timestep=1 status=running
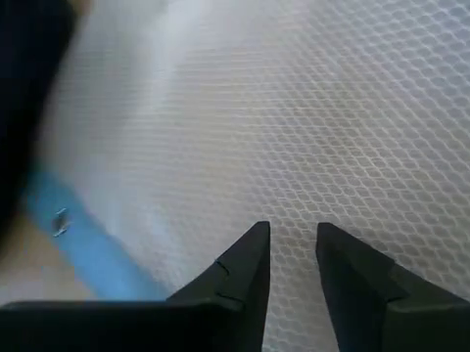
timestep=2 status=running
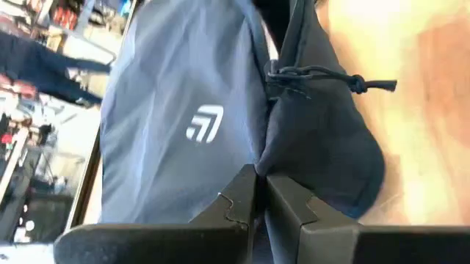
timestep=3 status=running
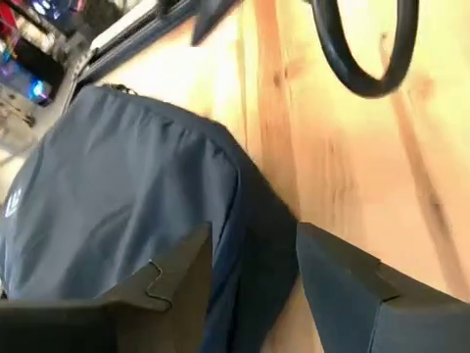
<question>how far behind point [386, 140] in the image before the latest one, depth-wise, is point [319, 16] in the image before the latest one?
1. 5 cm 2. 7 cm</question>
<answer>2</answer>
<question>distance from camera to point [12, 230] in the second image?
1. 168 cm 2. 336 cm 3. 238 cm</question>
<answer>3</answer>
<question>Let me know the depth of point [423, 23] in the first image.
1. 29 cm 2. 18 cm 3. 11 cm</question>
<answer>3</answer>
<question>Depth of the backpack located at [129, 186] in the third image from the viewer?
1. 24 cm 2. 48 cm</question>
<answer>1</answer>
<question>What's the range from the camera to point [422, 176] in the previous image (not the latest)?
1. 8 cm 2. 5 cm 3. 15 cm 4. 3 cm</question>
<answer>3</answer>
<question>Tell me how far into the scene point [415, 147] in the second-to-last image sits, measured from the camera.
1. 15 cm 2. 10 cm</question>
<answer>1</answer>
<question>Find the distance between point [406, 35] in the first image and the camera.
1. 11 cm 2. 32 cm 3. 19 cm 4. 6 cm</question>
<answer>1</answer>
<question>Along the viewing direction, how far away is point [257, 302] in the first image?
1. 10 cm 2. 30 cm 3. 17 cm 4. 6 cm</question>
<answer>4</answer>
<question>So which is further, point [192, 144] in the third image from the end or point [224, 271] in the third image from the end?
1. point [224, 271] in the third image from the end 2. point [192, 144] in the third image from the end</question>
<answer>2</answer>
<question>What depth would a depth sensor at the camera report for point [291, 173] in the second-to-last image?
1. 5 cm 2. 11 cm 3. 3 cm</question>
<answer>2</answer>
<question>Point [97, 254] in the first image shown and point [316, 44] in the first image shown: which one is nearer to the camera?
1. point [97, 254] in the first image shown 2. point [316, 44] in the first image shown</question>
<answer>2</answer>
